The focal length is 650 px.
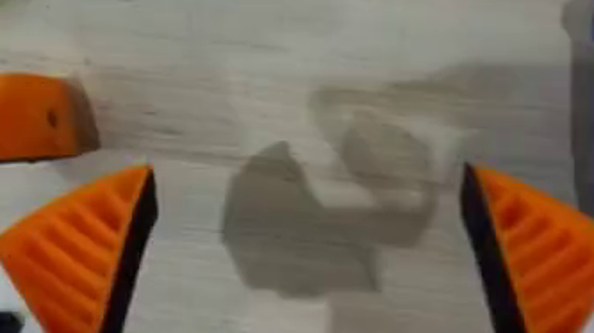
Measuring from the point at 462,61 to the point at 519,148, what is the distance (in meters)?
0.048

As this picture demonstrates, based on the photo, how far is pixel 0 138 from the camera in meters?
0.263

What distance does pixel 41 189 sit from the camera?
0.336 m

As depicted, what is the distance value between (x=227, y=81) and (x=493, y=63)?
4.98 inches

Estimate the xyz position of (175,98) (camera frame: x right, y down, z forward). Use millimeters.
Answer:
(-60, -34, 323)

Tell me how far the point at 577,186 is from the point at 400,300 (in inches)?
3.84

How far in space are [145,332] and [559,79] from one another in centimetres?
23.5

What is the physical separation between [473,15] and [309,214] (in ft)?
0.400

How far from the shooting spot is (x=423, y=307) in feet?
1.025

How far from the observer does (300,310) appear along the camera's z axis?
32.1 centimetres

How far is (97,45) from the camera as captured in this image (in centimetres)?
32.7

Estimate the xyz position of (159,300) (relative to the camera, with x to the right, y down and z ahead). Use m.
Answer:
(-0.069, 0.067, 0.331)

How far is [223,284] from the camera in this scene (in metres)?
0.325

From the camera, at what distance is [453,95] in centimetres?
30.4

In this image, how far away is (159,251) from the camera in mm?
329

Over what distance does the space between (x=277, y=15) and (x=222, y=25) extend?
28 millimetres

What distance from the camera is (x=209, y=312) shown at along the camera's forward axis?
32.7cm

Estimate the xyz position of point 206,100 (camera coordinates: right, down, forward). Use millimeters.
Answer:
(-45, -33, 321)
